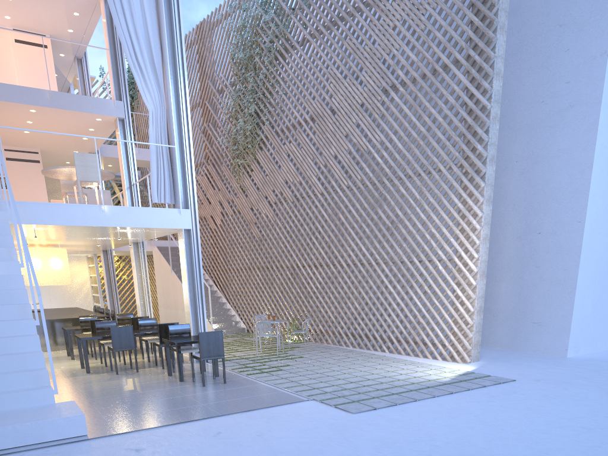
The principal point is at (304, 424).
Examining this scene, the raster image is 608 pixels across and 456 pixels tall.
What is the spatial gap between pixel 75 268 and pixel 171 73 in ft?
18.9

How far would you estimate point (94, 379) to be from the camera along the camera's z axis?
4113 mm

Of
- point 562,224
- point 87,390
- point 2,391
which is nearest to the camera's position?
point 2,391

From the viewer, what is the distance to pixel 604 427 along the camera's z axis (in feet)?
8.58

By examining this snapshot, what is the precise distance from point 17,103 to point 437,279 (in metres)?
4.65

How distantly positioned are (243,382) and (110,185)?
7.36 meters

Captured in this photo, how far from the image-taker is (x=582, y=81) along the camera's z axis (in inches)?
163

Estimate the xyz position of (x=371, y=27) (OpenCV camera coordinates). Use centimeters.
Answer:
(63, -367, 451)

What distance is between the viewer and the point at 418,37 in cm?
424

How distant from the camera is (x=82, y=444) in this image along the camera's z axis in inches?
100.0

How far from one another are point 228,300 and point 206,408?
16.8ft

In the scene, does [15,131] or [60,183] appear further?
[15,131]

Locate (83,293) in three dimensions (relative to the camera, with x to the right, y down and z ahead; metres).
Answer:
(-4.13, -2.46, 9.16)

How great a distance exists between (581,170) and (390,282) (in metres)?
1.88

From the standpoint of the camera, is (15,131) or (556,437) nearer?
(556,437)

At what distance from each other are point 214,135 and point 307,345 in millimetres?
3698

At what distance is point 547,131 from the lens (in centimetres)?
446

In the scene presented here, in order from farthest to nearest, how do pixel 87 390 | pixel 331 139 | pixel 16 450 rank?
pixel 331 139 → pixel 87 390 → pixel 16 450

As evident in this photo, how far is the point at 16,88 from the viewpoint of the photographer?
4991mm

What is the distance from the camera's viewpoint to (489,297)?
5284 millimetres

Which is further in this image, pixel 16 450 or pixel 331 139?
pixel 331 139

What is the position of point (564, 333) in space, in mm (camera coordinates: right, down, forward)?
(2486, -867, 4655)

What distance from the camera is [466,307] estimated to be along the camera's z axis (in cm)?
443
